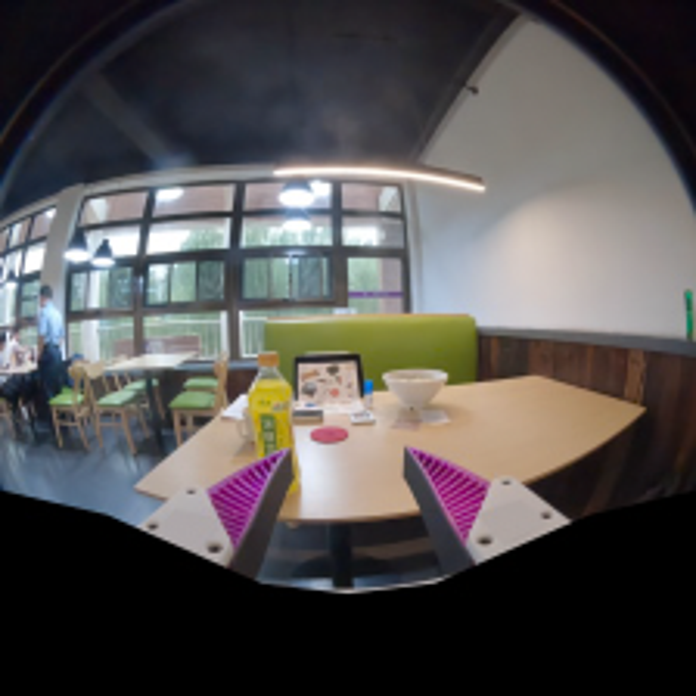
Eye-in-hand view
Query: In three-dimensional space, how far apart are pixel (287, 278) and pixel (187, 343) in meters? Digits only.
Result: 1.41
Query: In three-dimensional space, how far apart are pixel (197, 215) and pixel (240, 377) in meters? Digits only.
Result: 2.01
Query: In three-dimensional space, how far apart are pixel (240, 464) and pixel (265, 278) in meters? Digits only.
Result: 2.75
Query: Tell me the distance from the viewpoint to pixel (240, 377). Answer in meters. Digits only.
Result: 2.69
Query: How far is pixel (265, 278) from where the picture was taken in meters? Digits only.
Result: 2.92
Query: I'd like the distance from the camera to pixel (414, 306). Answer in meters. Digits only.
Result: 2.92
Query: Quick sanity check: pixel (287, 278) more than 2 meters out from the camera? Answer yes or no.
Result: yes
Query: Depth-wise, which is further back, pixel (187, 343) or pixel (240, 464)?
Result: pixel (187, 343)
